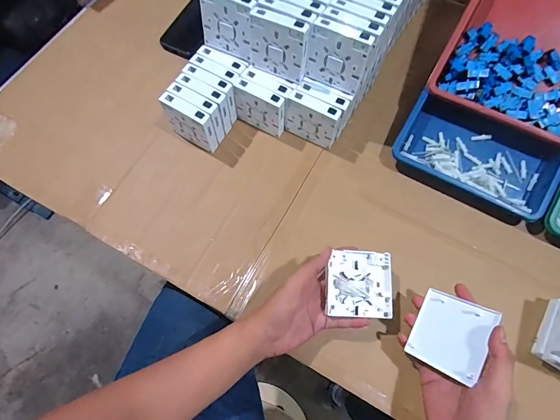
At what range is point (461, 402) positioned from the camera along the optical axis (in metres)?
0.359

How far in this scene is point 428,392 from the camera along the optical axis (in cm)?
39.7

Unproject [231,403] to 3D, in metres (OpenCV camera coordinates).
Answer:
(-0.061, 0.244, 0.425)

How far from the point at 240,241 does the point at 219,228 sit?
1.62 inches

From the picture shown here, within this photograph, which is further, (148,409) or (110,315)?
(110,315)

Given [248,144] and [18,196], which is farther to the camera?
[18,196]

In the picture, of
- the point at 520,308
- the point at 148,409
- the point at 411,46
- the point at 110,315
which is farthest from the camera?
the point at 110,315

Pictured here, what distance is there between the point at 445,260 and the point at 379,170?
0.177 m

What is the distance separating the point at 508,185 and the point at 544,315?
0.646 feet

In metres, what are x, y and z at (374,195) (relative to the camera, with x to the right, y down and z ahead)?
(0.158, -0.025, 0.563)

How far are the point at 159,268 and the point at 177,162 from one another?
0.188 m

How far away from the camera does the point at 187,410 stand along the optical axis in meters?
0.362

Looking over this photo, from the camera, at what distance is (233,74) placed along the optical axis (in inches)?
21.19

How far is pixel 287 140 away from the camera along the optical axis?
59.2cm

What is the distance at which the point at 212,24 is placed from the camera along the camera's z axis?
0.522m

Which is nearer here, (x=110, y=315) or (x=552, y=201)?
(x=552, y=201)

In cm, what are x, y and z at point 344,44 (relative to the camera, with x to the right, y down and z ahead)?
(8.8, -22.7, 46.2)

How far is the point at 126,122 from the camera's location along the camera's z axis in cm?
60.9

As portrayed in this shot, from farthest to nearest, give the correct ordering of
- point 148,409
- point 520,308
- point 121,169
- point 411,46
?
point 411,46
point 121,169
point 520,308
point 148,409

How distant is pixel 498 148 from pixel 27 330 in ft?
4.807

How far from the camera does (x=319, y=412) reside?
1.091m

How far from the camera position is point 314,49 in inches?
19.28

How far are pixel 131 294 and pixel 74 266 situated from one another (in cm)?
22.9
